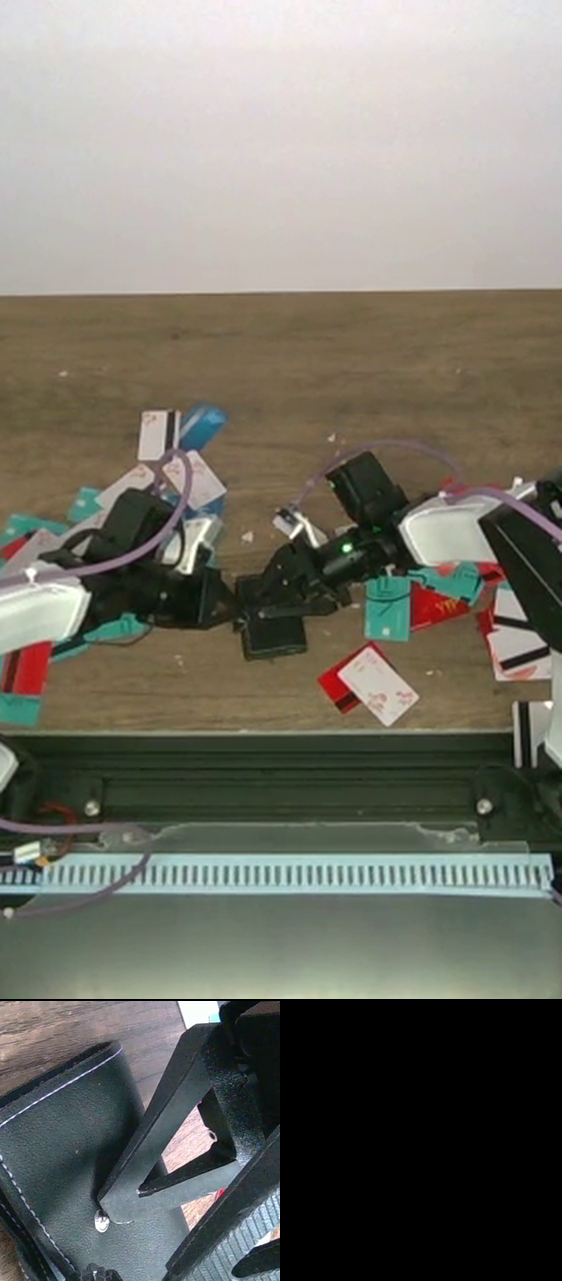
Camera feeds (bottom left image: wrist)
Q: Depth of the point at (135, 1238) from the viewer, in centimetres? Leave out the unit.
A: 13.4
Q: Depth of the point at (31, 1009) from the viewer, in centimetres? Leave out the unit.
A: 12.3
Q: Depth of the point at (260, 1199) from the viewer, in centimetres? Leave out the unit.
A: 7.5
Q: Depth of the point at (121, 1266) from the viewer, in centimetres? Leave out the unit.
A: 12.7
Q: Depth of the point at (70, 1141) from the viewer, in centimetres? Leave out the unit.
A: 10.9
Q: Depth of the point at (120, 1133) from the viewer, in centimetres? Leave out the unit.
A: 12.9
